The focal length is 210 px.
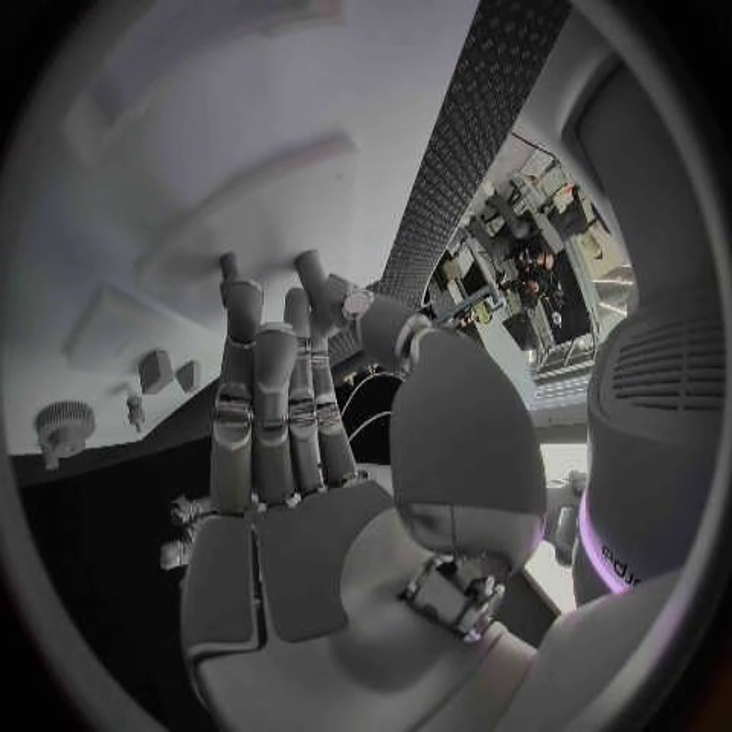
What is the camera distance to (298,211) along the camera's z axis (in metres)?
0.090

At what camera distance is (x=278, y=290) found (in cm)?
13.8

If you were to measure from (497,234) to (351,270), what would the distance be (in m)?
2.446

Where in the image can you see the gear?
(64, 423)

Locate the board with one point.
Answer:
(182, 136)

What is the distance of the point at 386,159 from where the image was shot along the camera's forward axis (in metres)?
0.090

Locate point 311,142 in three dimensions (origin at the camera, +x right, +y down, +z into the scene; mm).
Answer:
(-20, -72, 63)

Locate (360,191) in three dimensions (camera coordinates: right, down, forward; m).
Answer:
(-0.001, -0.079, 0.102)

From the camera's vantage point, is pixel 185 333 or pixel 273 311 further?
pixel 273 311

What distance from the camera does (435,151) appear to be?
3.90 inches

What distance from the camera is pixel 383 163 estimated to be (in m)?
0.092

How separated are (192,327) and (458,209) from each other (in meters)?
0.255

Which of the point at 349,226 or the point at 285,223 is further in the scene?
the point at 349,226

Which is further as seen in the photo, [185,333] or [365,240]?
[365,240]

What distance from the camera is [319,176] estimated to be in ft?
0.260

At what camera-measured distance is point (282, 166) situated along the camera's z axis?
2.58 inches

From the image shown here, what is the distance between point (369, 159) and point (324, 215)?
0.036 m

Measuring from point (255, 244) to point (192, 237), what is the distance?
0.033m

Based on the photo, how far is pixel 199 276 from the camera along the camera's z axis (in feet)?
0.269
